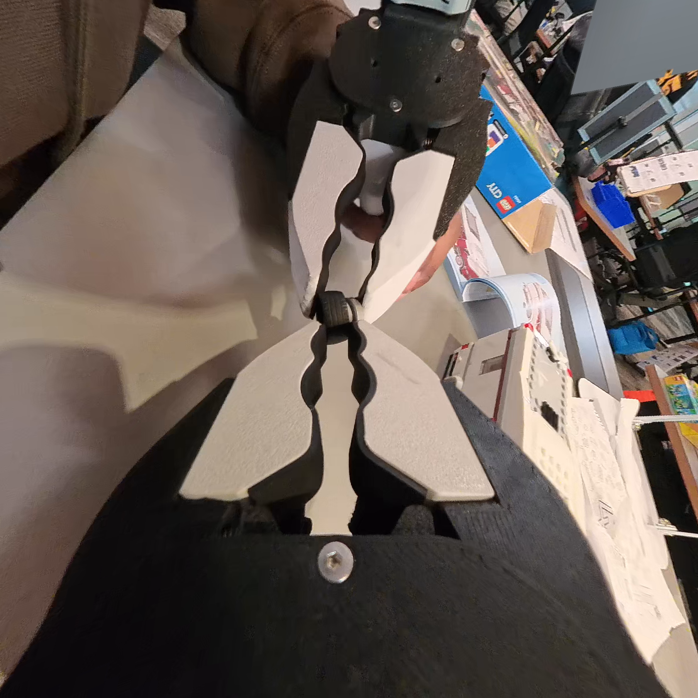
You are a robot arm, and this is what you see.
Operator: What's the camera's distance to the spot at pixel (687, 586)? In mm, please.
Robot: 1137
Operator: Is it more than 90 mm from the camera to the spot at pixel (119, 26)?
Robot: yes
Operator: Can you see whether the spot at pixel (261, 644) or the spot at pixel (138, 398) is farther from the camera?
Robot: spot at pixel (138, 398)
Operator: Depth estimate for the spot at pixel (109, 200), please. In mm, please.
Robot: 168
Operator: Determine the distance from the spot at pixel (138, 398) to the spot at pixel (109, 200). In mm, please.
Robot: 112
Operator: How far away from the viewer does the spot at pixel (671, 192) sit? In mm, please.
Robot: 3723
Operator: What distance separates the spot at pixel (119, 26) from the spot at pixel (687, 586)? In mm, please.
Robot: 1926
Operator: How much is the distance from the spot at pixel (370, 128) to the spot at pixel (261, 644)? In mm, please.
Robot: 189
